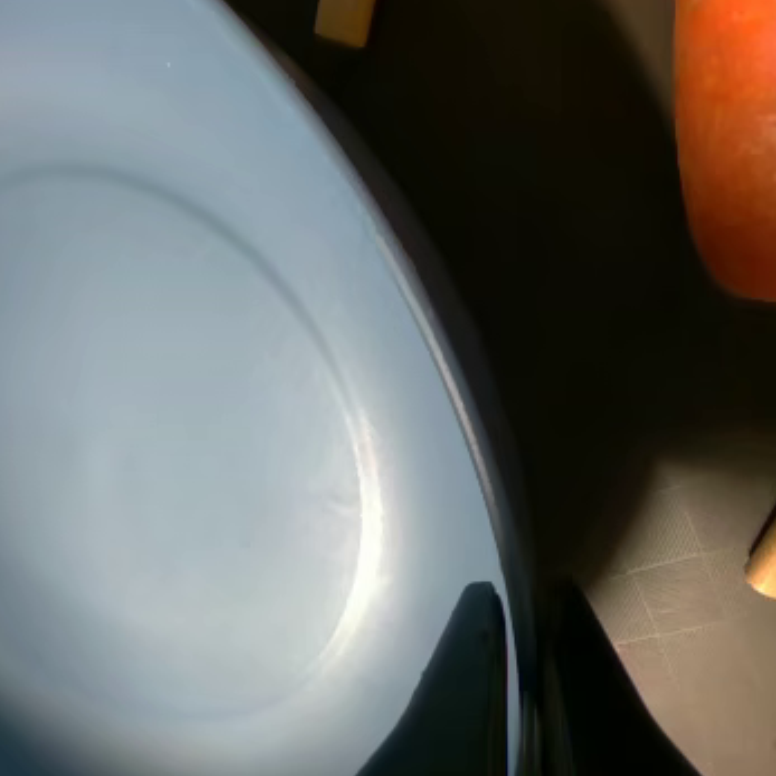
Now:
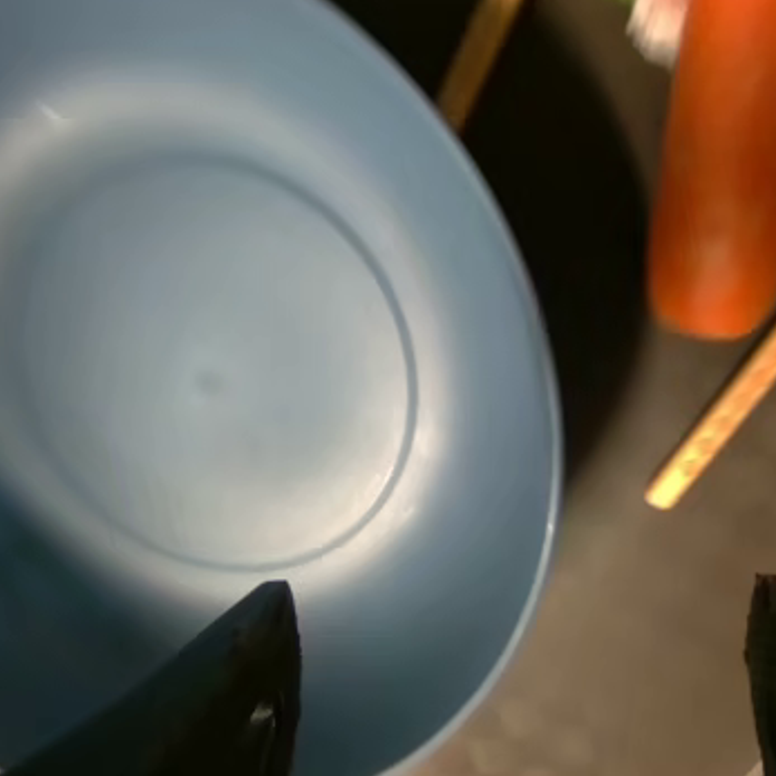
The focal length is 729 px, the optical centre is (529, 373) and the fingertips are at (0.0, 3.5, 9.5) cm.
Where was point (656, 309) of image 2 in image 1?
[709, 272]
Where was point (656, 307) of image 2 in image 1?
[708, 268]
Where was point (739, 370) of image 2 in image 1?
out of view
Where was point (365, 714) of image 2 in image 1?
out of view
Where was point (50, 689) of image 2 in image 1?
out of view
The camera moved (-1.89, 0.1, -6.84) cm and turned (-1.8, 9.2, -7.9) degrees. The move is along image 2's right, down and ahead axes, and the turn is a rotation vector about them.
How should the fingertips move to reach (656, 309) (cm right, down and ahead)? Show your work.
Match in image 1: (709, 272)
Lens distortion: small
With the camera's turn undone = (709, 272) rotated by (1.8, -9.2, 7.9) degrees = (603, 269)
Parallax in x = 603 − 656 = -53 px
Pixels from centre = 603 − 529 = 74 px
Depth = (focal length × move right − pixels from centre × move ahead) / parallax = (729 × (-1.89) − 74 × (-6.84)) / (-53) = (-1377.81 − (-506.16)) / (-53) = -871.65 / (-53) = 16.4 cm
Right of the camera = (x − centre x) × depth / focal length = (656 − 529) × 16.4 / 729 = 2.9 cm
Down from the camera = (y − centre y) × depth / focal length = (309 − 373) × 16.4 / 729 = -1.4 cm
From the fingertips = (right, down, depth) − fingertips = (2.9, -1.4, 16.4) − (0.0, 3.5, 9.5) = (2.9, -4.9, 6.9) cm
Between the fingers? no
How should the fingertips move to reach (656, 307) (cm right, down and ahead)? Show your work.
Match in image 1: (708, 268)
Lens distortion: small
With the camera's turn undone = (708, 268) rotated by (1.8, -9.2, 7.9) degrees = (602, 265)
Parallax in x = 602 − 656 = -54 px
Pixels from centre = 602 − 529 = 73 px
Depth = (focal length × move right − pixels from centre × move ahead) / parallax = (729 × (-1.89) − 73 × (-6.84)) / (-54) = (-1377.81 − (-499.32)) / (-54) = -878.49 / (-54) = 16.3 cm
Right of the camera = (x − centre x) × depth / focal length = (656 − 529) × 16.3 / 729 = 2.8 cm
Down from the camera = (y − centre y) × depth / focal length = (307 − 373) × 16.3 / 729 = -1.5 cm
From the fingertips = (right, down, depth) − fingertips = (2.8, -1.5, 16.3) − (0.0, 3.5, 9.5) = (2.8, -5.0, 6.8) cm
Between the fingers? no
